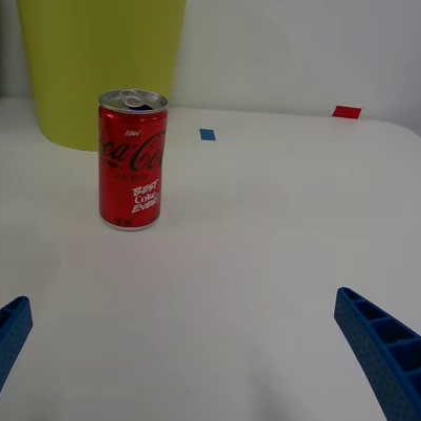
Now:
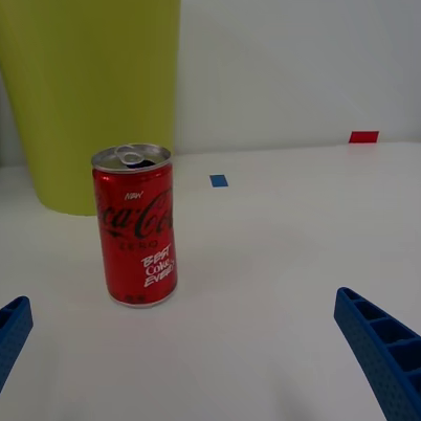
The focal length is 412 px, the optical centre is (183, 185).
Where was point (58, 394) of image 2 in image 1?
[54, 285]
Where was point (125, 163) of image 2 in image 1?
[127, 105]
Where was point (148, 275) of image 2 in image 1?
[136, 203]
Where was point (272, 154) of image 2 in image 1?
[261, 117]
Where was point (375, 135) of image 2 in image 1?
[357, 112]
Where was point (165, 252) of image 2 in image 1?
[153, 186]
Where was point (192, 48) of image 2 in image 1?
[199, 6]
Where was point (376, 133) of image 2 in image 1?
[358, 110]
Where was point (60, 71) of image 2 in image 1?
[75, 14]
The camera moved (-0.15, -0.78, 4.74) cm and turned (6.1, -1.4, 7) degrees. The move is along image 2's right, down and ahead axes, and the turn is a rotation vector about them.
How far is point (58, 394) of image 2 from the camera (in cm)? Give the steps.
Same point in image 1: (54, 285)
Lens distortion: small
Without the rotation = (54, 285) rotated by (-6.1, 1.4, -7) degrees = (77, 347)
Parallax in y = 347 - 394 = -47 px
Pixels from centre = 347 - 185 = 162 px
Depth = (focal length * move down - pixels from centre * move ahead) / parallax = (412 * (-0.78) - 162 * 4.74) / (-47) = (-321.36 - 767.88) / (-47) = -1089.24 / (-47) = 23.2 cm
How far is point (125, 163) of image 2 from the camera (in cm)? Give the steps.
Same point in image 1: (127, 105)
Lens distortion: small
Without the rotation = (127, 105) rotated by (-6.1, 1.4, -7) degrees = (131, 156)
Parallax in y = 156 - 163 = -7 px, too small to triangulate
Depth: about 25.5 cm
